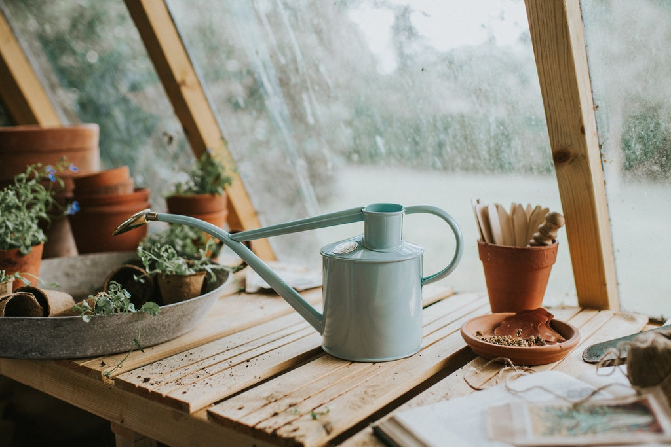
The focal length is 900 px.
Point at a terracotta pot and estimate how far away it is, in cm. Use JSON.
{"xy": [108, 221], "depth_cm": 135.0}
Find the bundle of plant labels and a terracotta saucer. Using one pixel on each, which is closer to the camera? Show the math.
Bundle of plant labels: pixel (516, 224), depth: about 110.7 cm
Terracotta saucer: pixel (517, 351), depth: about 95.0 cm
Compare the depths: 95.0 < 110.7
Closer: terracotta saucer
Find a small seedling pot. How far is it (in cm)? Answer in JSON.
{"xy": [179, 286], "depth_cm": 109.1}
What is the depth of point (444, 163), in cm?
126.5
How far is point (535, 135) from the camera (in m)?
1.150
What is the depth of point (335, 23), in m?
1.248
